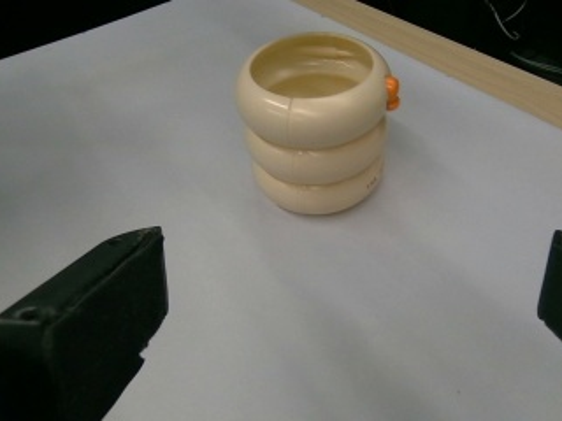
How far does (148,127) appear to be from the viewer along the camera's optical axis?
0.384 meters

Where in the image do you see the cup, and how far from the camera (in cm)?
(315, 123), 21.8 cm

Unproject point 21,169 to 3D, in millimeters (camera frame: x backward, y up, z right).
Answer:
(-366, 38, -234)

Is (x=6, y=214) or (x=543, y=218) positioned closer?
(x=543, y=218)

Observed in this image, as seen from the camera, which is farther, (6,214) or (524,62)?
(524,62)

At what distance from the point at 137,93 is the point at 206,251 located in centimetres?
23.4

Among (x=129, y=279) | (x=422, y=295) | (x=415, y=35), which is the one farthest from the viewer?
(x=415, y=35)

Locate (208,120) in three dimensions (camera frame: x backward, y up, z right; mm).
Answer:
(-379, 88, -70)

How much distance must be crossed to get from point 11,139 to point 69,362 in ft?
1.374

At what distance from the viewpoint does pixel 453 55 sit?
1.440ft

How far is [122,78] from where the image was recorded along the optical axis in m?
0.449

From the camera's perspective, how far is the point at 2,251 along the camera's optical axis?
306 mm

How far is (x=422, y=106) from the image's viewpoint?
35.4cm

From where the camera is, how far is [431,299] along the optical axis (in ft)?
0.768

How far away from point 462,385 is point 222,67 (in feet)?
1.274

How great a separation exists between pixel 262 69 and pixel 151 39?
0.312 m

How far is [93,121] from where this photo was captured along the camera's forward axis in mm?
400

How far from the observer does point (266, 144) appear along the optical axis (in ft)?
0.812
